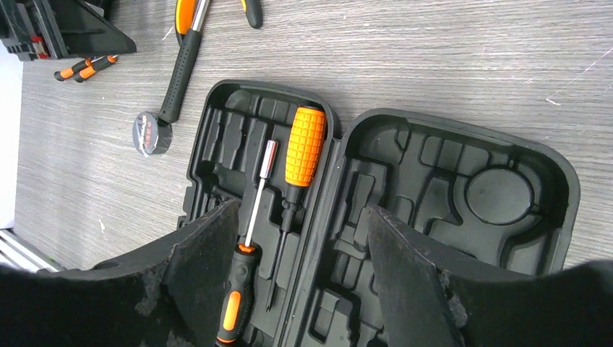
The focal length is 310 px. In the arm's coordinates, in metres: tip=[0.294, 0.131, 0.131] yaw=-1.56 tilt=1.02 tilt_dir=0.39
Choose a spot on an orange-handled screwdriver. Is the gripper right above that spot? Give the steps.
Orange-handled screwdriver: at (305, 144)
Where the gripper would land: (379, 200)
Offset right in the picture ≈ -0.048 m
Offset up in the picture ≈ 0.044 m
Picture right, in the arm's axes = (cos(yaw), sin(yaw)) = (cos(-1.56), sin(-1.56)) = (0.011, -1.000)
Picture up, in the arm's axes = (-sin(yaw), cos(yaw)) = (1.000, 0.011)
Move = offset right · picture right + offset up · picture up = -0.048 · (0.011, -1.000) + 0.044 · (1.000, 0.011) = (0.043, 0.048) m
New position = tip + move = (0.294, 0.131) + (0.043, 0.048) = (0.337, 0.179) m
Length of the move = √(0.043² + 0.048²) = 0.064 m
Lined up (within 0.02 m)? 0.064 ≥ 0.02, so no
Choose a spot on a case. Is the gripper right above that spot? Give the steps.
Case: at (479, 186)
Where the gripper would land: (379, 200)
Offset right in the picture ≈ 0.072 m
Offset up in the picture ≈ 0.012 m
Picture right, in the arm's axes = (cos(yaw), sin(yaw)) = (cos(-1.56), sin(-1.56)) = (0.011, -1.000)
Picture up, in the arm's axes = (-sin(yaw), cos(yaw)) = (1.000, 0.011)
Move = offset right · picture right + offset up · picture up = 0.072 · (0.011, -1.000) + 0.012 · (1.000, 0.011) = (0.013, -0.072) m
New position = tip + move = (0.294, 0.131) + (0.013, -0.072) = (0.307, 0.059) m
Length of the move = √(0.013² + (-0.072)²) = 0.073 m
Lined up (within 0.02 m)? 0.073 ≥ 0.02, so no
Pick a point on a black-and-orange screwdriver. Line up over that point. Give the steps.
Black-and-orange screwdriver: at (239, 296)
Where the gripper would land: (379, 200)
Offset right in the picture ≈ -0.120 m
Offset up in the picture ≈ -0.091 m
Picture right, in the arm's axes = (cos(yaw), sin(yaw)) = (cos(-1.56), sin(-1.56)) = (0.011, -1.000)
Picture up, in the arm's axes = (-sin(yaw), cos(yaw)) = (1.000, 0.011)
Move = offset right · picture right + offset up · picture up = -0.120 · (0.011, -1.000) + (-0.091) · (1.000, 0.011) = (-0.092, 0.119) m
New position = tip + move = (0.294, 0.131) + (-0.092, 0.119) = (0.202, 0.250) m
Length of the move = √((-0.092)² + 0.119²) = 0.150 m
Lined up before moving (within 0.02 m)? 0.150 ≥ 0.02, so no
